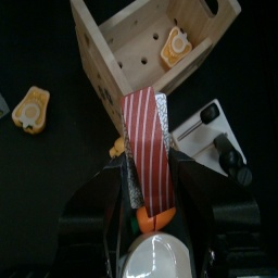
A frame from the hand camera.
> Please report the distance between the lens and the wooden board at (151, 39).
It's 35.2 cm away.
> Can you tell how far the spot at (255, 189) is from the camera?
Approximately 35.7 cm.
> How much distance separates the camera from the spot at (163, 247)?
The depth is 24.7 cm.
> Camera distance of the spot at (38, 165)?
About 29.0 cm.
> Need to know the nearer one: the spot at (34, 164) or the spot at (174, 266).
The spot at (174, 266) is the nearer one.
> checking depth order, the spot at (244, 124) or the spot at (49, 168) nearer the camera?
the spot at (49, 168)
> What's the 3D distance the spot at (49, 168) to the wooden board at (151, 39)?
approx 27.0 cm
